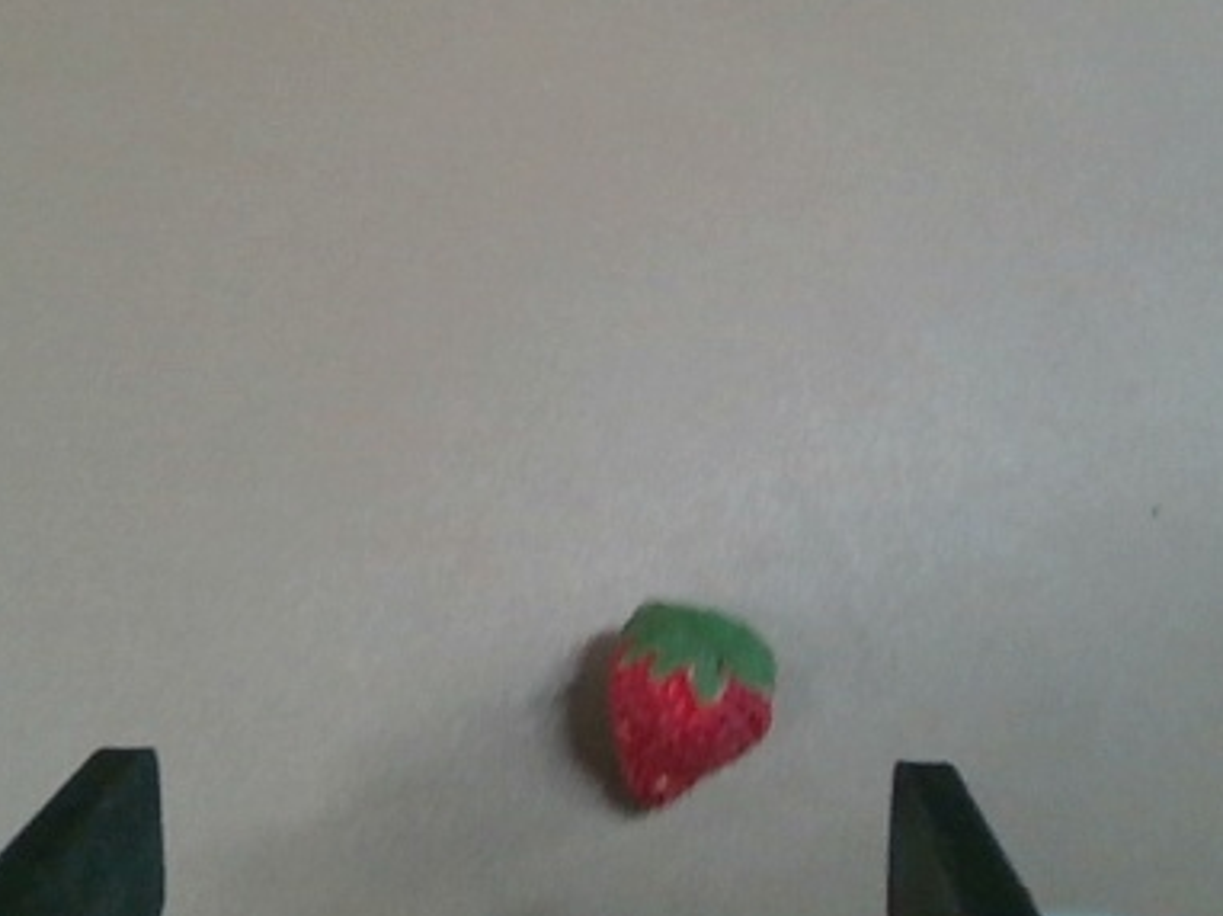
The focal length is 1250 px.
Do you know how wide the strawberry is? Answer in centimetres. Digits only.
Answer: 3
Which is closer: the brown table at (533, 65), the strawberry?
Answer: strawberry
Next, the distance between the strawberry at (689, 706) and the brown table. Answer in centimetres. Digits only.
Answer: 15
